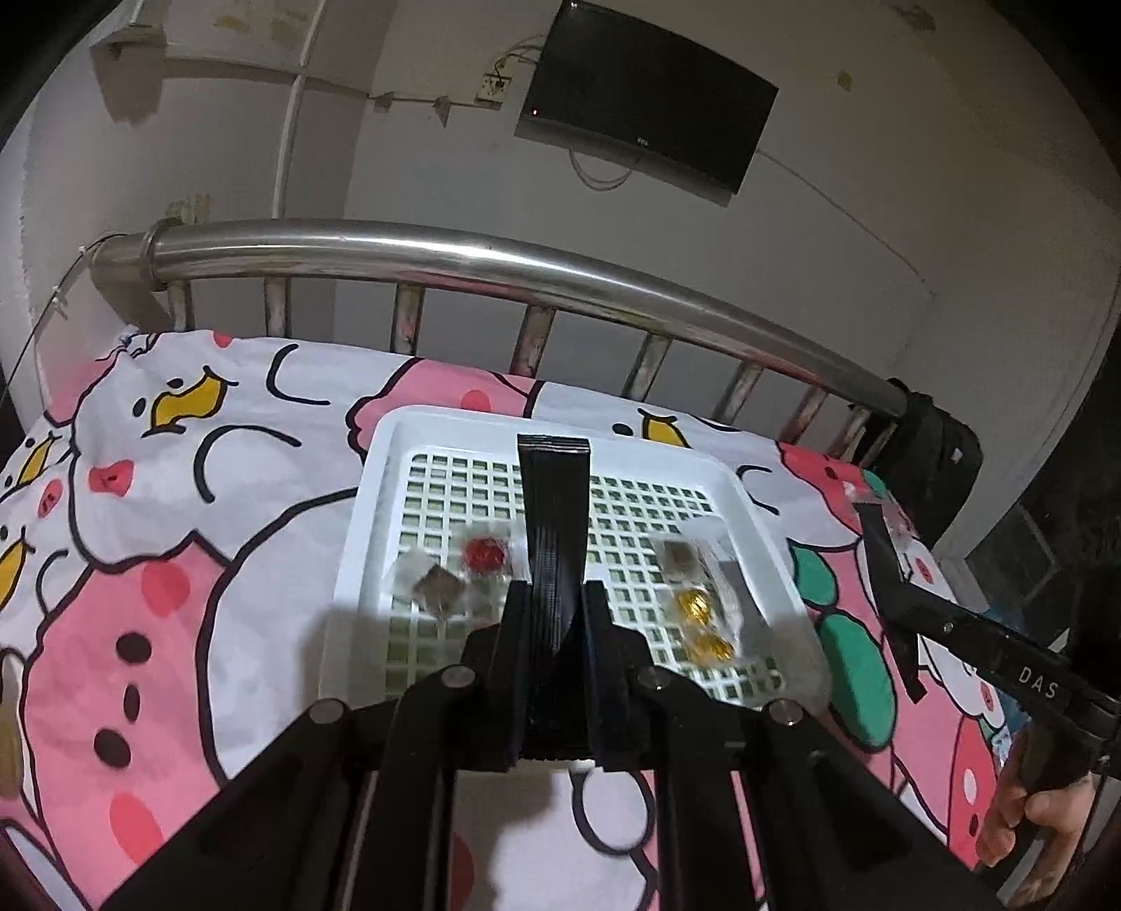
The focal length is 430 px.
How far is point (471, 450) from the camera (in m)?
0.336
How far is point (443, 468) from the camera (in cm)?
31.6
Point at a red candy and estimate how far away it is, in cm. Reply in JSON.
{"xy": [484, 555], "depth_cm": 25.0}
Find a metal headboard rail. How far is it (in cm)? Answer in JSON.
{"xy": [278, 251], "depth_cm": 30.1}
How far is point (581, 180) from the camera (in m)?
1.131
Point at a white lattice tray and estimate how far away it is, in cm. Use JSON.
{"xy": [441, 469], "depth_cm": 31.5}
